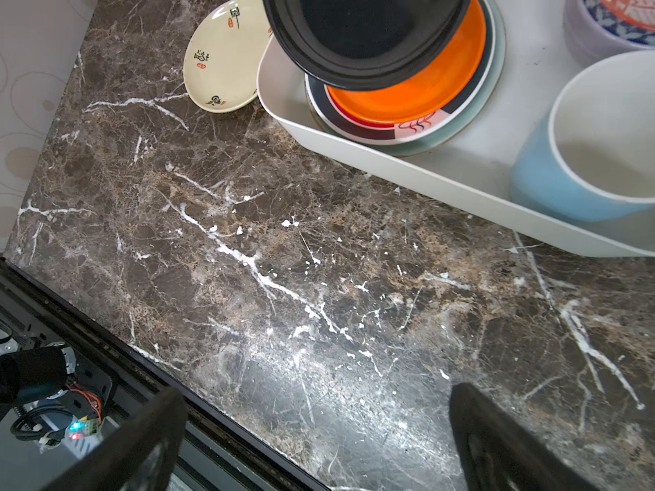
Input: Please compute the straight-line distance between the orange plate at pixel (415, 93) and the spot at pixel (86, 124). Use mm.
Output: About 519 mm
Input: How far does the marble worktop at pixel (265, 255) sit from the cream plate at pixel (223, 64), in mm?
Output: About 261 mm
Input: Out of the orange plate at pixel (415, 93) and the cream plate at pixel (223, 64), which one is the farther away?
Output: The cream plate
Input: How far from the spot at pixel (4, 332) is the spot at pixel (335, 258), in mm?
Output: About 560 mm
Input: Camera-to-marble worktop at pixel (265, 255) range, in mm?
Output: About 325 mm
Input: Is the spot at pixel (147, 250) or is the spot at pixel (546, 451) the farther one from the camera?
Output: The spot at pixel (147, 250)
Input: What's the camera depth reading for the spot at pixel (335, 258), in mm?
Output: About 302 mm
